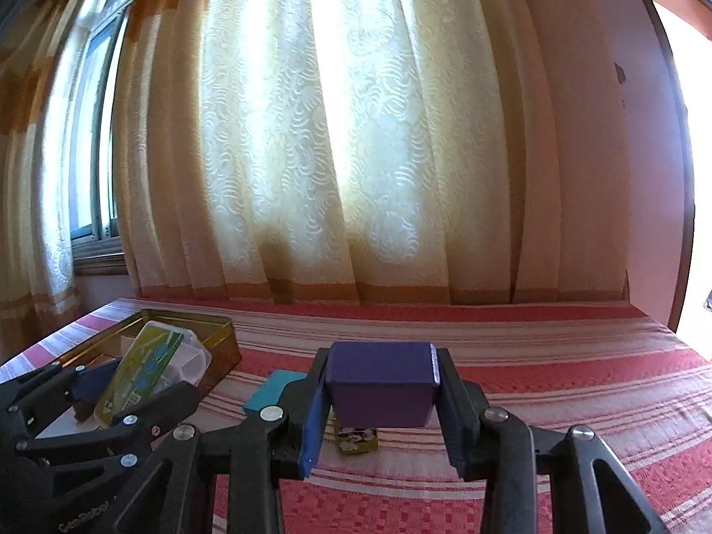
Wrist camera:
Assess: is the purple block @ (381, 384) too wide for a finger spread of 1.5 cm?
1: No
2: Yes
2: Yes
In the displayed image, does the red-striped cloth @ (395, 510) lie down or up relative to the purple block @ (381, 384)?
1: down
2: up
1: down
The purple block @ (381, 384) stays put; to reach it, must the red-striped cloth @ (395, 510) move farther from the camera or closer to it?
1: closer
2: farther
1: closer
